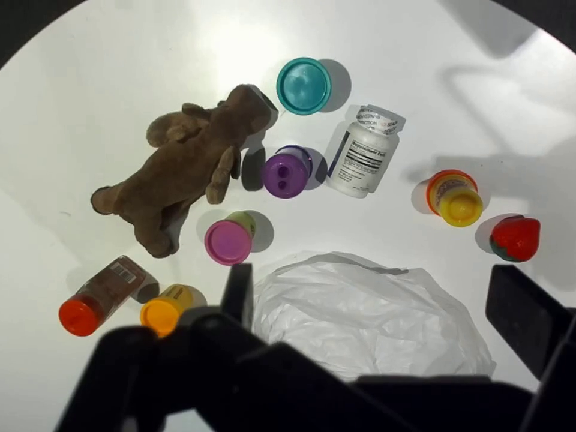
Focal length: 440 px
1. With x increasing toward the image's left edge, which of the red-capped spice jar or the red strawberry at <517, 238> has the larger x?
the red-capped spice jar
2. If this photo were flipped vertically, which side would the yellow cup-shaped tub at <456, 197> be on, right or left?
right
